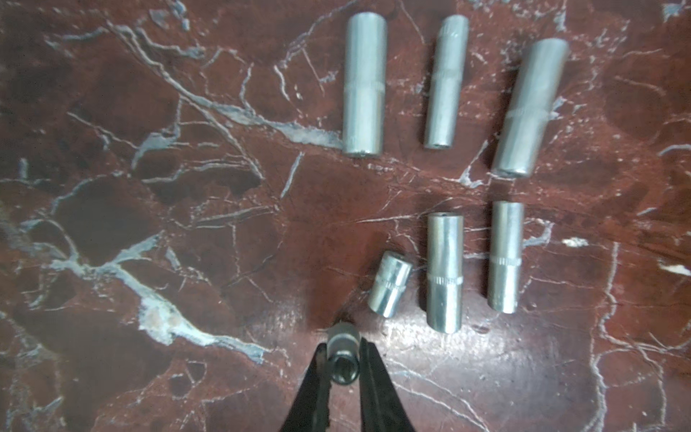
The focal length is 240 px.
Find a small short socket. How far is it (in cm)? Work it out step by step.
Position in the image: (394, 267)
Opposite edges: (379, 314), (400, 254)
Apparent span = √((400 - 379)² + (314 - 254)²) = 64 px
Real span ≈ 2.6 cm
Depth = focal length × real span / apparent span = 240 × 2.6 / 64 = 9.8 cm
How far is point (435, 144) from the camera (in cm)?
9.9
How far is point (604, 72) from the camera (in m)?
0.104
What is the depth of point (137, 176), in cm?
11.3
